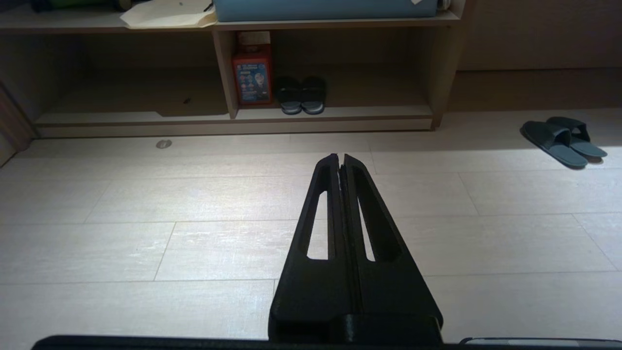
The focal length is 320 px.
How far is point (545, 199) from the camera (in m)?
1.014
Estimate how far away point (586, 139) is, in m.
1.203
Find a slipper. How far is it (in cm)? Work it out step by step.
Pixel: (547, 135)
Endpoints: (548, 153), (566, 128)
Size in pixels = √((566 − 548)² + (153 − 128)²) = 31 px
True size ≈ 10.9 cm
Depth = focal length × true size ÷ size in pixels = 320 × 10.9 ÷ 31 = 112.5 cm
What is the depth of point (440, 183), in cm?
107.2
